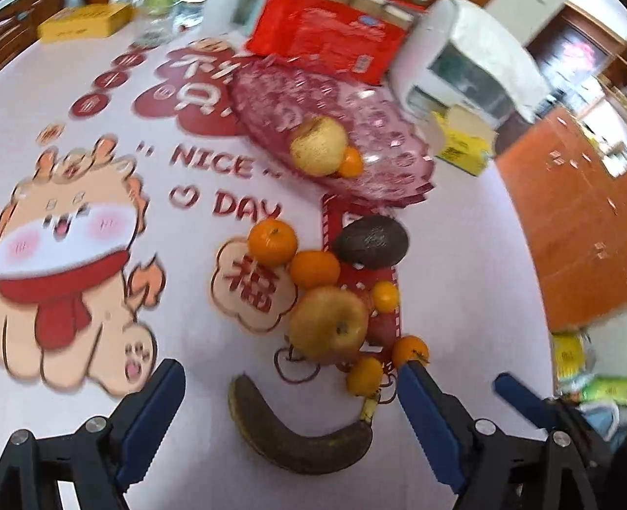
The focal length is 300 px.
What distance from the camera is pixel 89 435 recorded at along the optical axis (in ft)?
0.18

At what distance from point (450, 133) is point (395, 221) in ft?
1.10

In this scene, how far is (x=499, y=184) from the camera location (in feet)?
2.08

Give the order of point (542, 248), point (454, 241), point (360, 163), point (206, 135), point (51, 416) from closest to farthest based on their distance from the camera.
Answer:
1. point (51, 416)
2. point (206, 135)
3. point (360, 163)
4. point (454, 241)
5. point (542, 248)

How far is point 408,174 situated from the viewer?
36.7cm

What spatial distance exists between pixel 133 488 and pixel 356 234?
11.86 inches

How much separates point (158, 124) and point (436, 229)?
0.40m

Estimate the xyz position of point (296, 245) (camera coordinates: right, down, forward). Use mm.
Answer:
(-15, -8, 267)

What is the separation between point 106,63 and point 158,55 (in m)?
0.09

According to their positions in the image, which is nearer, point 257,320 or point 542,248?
point 257,320

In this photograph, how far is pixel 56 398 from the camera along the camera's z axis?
0.490ft

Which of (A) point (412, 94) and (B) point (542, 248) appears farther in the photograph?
(B) point (542, 248)

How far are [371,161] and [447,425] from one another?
1.243 ft

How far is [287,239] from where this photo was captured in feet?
0.85

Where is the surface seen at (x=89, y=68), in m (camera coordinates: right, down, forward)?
(-0.340, -0.310, 0.308)

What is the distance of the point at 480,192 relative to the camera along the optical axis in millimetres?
555

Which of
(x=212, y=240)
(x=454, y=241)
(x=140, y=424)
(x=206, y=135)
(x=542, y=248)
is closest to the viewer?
(x=140, y=424)

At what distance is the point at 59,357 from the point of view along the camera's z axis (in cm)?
16.5

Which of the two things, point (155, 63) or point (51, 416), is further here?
point (155, 63)

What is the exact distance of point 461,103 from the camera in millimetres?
508

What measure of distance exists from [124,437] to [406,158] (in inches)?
16.40

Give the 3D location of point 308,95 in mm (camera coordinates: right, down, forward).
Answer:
(-4, -236, 403)

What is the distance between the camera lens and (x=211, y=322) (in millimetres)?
235
